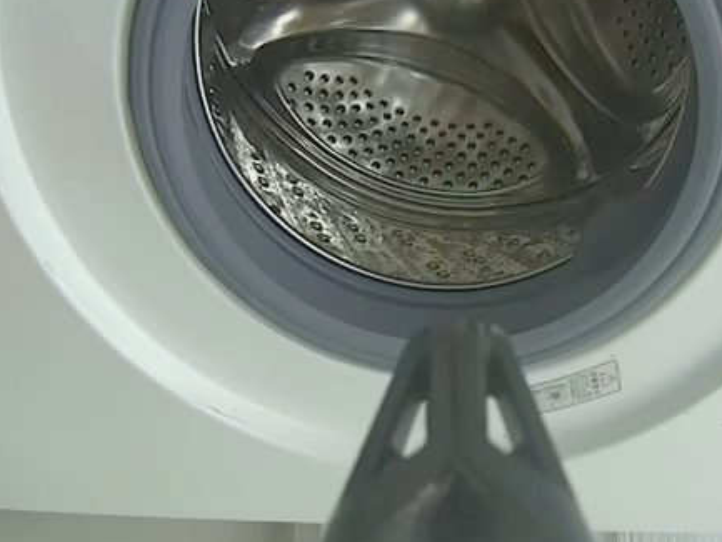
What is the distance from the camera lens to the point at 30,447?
621 mm

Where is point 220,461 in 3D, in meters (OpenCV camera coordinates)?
(-0.100, 0.136, 0.597)

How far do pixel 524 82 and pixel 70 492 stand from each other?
0.55 m

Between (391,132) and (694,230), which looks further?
(391,132)

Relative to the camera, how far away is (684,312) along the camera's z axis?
1.627 feet

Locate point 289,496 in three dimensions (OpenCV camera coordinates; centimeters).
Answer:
(-5.3, 16.7, 60.9)

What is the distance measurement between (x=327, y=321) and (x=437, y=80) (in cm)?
37.9

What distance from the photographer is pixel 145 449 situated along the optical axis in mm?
602

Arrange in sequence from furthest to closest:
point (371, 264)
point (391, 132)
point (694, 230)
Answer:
point (391, 132) → point (371, 264) → point (694, 230)

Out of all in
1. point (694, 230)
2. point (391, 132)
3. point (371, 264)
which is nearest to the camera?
point (694, 230)

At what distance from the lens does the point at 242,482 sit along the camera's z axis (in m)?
0.61

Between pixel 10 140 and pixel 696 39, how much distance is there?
38.8cm

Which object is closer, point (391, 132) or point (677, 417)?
point (677, 417)

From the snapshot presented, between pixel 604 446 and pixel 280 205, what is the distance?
0.27m

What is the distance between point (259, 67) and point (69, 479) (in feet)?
1.44

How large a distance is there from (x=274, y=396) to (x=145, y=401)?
8.5cm

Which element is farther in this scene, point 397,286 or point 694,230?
point 397,286

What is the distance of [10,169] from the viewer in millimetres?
502

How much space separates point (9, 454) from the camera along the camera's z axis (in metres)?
0.63

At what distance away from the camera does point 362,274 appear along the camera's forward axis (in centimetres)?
56.8

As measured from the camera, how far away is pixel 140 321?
0.56 m

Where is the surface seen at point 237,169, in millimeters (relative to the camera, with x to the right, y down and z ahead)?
(-77, -63, 531)

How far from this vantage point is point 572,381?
1.763ft
